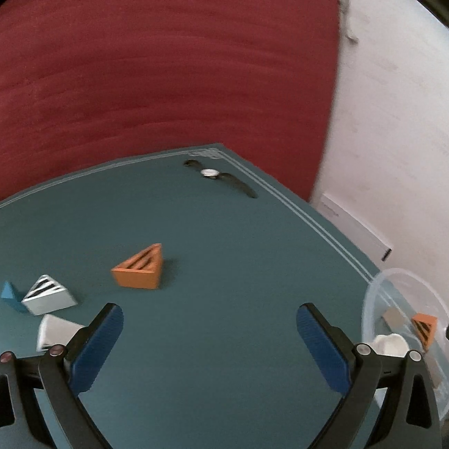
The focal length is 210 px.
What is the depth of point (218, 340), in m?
0.178
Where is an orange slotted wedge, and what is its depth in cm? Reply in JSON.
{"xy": [139, 267], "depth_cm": 19.5}
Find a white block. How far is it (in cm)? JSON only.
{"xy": [56, 330], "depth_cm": 14.3}
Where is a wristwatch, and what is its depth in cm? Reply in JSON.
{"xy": [220, 176], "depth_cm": 38.7}
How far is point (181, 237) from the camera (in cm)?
27.3
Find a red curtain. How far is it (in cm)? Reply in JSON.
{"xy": [141, 86], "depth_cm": 36.4}
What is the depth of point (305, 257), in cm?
26.2
